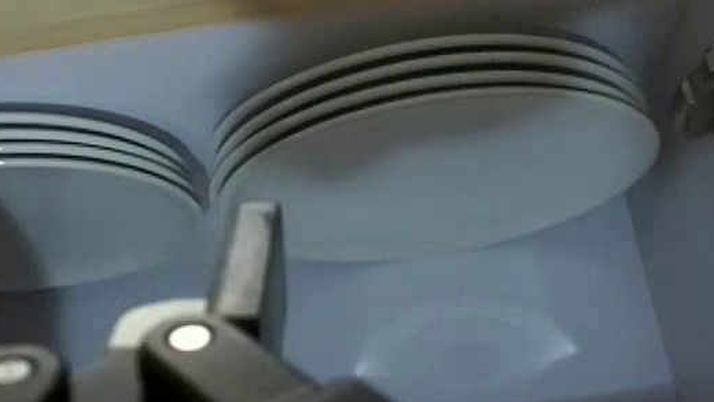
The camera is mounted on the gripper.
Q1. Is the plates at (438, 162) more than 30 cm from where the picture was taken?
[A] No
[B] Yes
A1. [B] Yes

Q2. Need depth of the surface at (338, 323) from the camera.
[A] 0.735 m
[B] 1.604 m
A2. [A] 0.735 m

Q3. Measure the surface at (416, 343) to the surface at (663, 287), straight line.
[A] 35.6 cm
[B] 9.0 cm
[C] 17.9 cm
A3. [C] 17.9 cm

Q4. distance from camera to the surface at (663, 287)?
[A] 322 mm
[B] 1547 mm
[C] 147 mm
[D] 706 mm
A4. [D] 706 mm

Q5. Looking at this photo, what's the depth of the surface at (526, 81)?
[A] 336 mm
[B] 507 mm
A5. [B] 507 mm

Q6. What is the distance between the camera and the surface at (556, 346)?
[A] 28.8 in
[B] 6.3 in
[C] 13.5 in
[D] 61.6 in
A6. [A] 28.8 in

